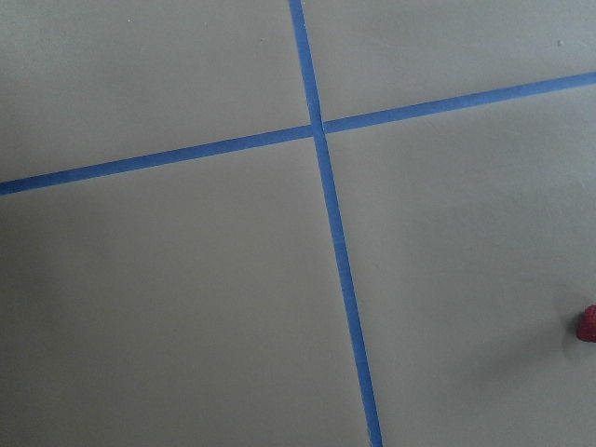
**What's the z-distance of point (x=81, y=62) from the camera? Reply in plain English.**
From the viewpoint of this photo, point (x=81, y=62) is 34.9 centimeters away.

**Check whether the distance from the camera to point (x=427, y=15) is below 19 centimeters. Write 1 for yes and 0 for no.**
0

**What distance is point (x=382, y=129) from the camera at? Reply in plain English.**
The z-distance from the camera to point (x=382, y=129) is 35.1 centimeters.

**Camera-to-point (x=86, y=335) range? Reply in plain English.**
The z-distance from the camera to point (x=86, y=335) is 35.4 centimeters.

